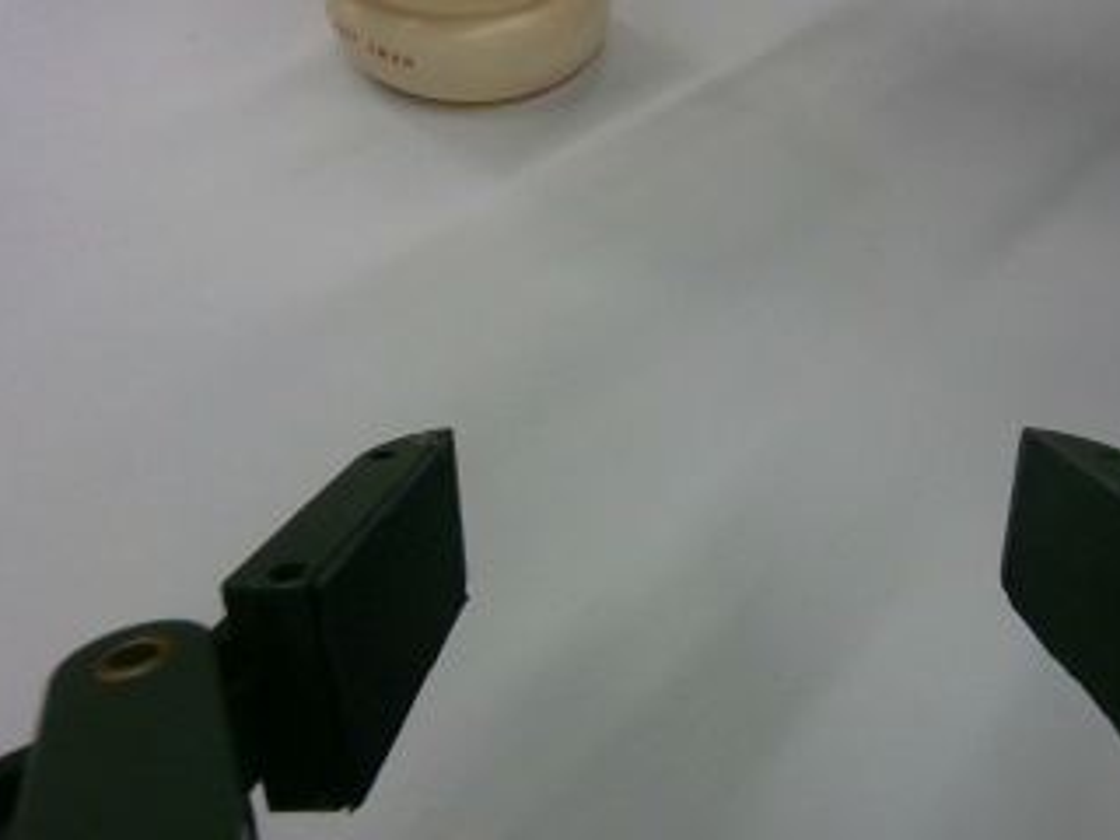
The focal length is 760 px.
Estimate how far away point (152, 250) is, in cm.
25.5
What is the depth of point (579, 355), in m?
0.227
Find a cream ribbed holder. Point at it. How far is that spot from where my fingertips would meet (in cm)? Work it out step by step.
Where the fingertips would meet: pixel (740, 470), depth ~ 11.4 cm
Cream ribbed holder: pixel (456, 50), depth ~ 26.8 cm
Ahead = object depth - fingertip depth = 26.8 - 11.4 = 15.4 cm
Right of the fingertips ~ -8.7 cm
Down from the fingertips ~ -13.9 cm
Total distance = sqrt(ahead**2 + right**2 + down**2) = sqrt(15.4**2 + (-8.7)**2 + (-13.9)**2) = 22.5 cm
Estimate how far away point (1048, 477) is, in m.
0.092
